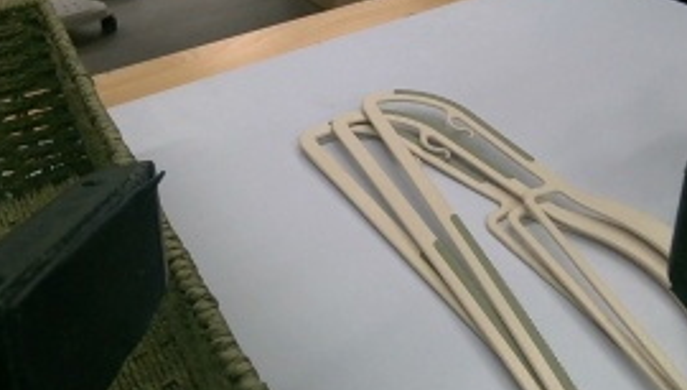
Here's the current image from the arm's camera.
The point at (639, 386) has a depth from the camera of 263 millimeters.
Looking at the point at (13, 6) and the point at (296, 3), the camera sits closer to the point at (13, 6).
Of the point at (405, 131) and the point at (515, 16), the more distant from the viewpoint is the point at (515, 16).
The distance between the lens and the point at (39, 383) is 63 millimeters.
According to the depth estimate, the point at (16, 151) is 345 millimeters from the camera.
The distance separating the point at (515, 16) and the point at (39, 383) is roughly 582 millimeters.
